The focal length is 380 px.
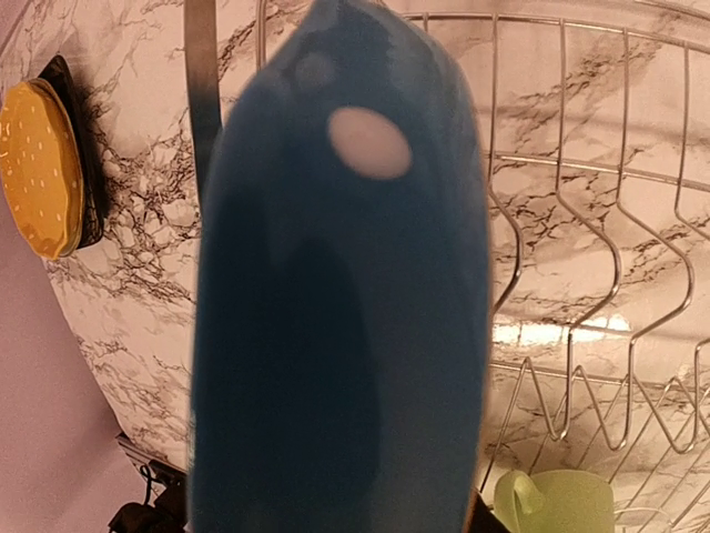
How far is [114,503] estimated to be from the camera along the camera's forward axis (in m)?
0.574

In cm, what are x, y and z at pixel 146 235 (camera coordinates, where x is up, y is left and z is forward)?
(2.5, 18.0, 31.4)

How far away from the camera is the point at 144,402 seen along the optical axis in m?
0.459

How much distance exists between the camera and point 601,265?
0.173 meters

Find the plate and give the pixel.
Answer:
(334, 301)

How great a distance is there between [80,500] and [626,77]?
914 millimetres

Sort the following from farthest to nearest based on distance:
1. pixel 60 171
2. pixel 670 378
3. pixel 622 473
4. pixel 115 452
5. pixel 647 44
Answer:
pixel 115 452 → pixel 60 171 → pixel 622 473 → pixel 670 378 → pixel 647 44

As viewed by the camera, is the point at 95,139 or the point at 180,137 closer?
the point at 180,137

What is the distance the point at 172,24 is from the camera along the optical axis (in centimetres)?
22.3

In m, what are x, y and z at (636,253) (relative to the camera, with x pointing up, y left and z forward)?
(0.005, -0.153, 0.162)

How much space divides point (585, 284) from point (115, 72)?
38.3cm

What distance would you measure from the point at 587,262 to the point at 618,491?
20.6cm

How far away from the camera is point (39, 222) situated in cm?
34.6

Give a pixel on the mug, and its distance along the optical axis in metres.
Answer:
(555,503), 0.181 metres

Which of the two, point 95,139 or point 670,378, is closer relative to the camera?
point 670,378

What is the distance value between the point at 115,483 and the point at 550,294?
82.0 centimetres

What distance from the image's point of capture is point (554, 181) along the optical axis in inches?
6.69

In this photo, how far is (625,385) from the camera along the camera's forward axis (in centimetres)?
18.8

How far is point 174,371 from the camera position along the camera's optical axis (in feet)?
1.252
